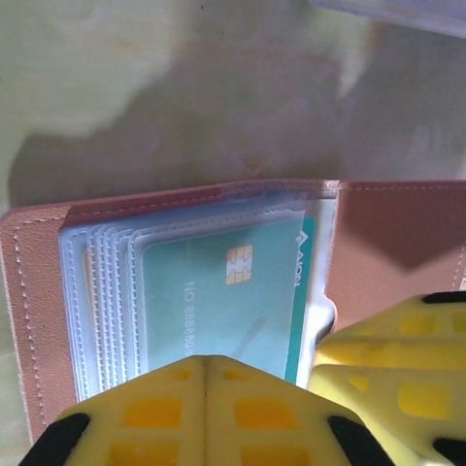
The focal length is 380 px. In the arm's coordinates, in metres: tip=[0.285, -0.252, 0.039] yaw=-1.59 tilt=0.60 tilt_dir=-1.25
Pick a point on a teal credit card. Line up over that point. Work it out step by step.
Teal credit card: at (212, 292)
Where the gripper would land: (185, 332)
Error right in the picture ~ 0.008 m
Error up in the picture ~ 0.010 m
Picture right, in the arm's axes = (cos(yaw), sin(yaw)) = (cos(-1.59), sin(-1.59)) = (-0.019, -1.000)
Picture up, in the arm's axes = (-sin(yaw), cos(yaw)) = (1.000, -0.019)
Move = error right * picture right + error up * picture up = 0.008 * (-0.019, -1.000) + 0.010 * (1.000, -0.019) = (0.010, -0.008) m
Target = tip + move = (0.285, -0.252) + (0.010, -0.008) = (0.295, -0.260) m
Distance to move = sqrt(0.010**2 + (-0.008)**2) = 0.013 m
Lined up before the move (within 0.02 m)? 0.013 < 0.02, so yes
